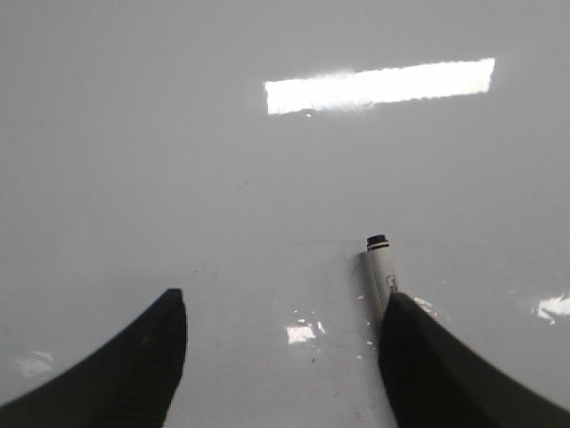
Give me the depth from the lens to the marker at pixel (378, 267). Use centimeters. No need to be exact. roughly 31 cm
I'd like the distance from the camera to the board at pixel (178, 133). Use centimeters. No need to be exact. roughly 33 cm
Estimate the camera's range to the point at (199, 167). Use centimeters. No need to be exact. roughly 33 cm
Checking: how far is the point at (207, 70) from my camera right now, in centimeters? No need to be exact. roughly 35 cm
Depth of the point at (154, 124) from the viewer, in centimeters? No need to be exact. roughly 33 cm
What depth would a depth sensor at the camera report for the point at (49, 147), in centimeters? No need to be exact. roughly 32 cm
